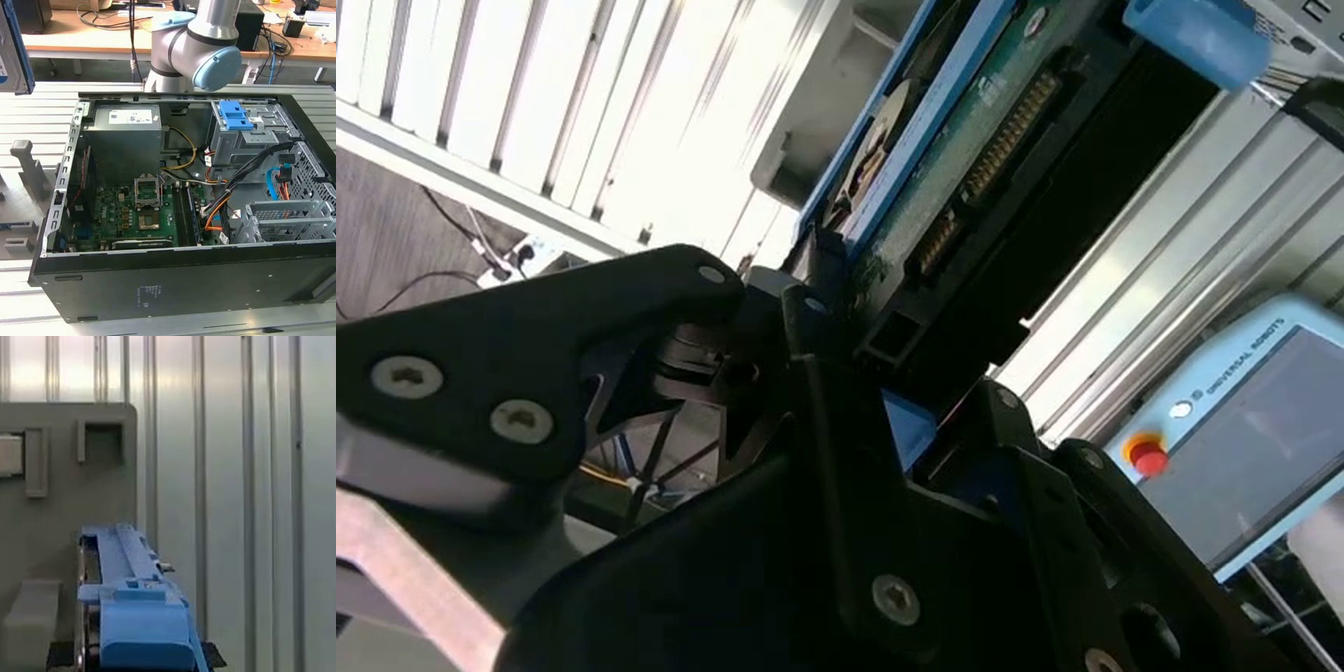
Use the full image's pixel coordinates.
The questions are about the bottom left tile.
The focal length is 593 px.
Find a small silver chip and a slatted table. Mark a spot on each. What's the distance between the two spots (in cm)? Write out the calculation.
Small silver chip: at (2, 454), depth ≈ 46.3 cm
Slatted table: at (332, 451), depth ≈ 48.5 cm
Gap in the image plane ≈ 26.8 cm
Depth gap = 48.5 - 46.3 = 2.2 cm
Distance = sqrt(gap in the image plane^2 + depth gap^2) = sqrt(26.8^2 + 2.2^2) = 26.9 cm
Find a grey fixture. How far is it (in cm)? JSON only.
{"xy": [9, 525], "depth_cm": 47.0}
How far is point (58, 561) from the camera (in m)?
0.47
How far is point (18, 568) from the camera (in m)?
0.47
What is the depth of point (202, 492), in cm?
48.3
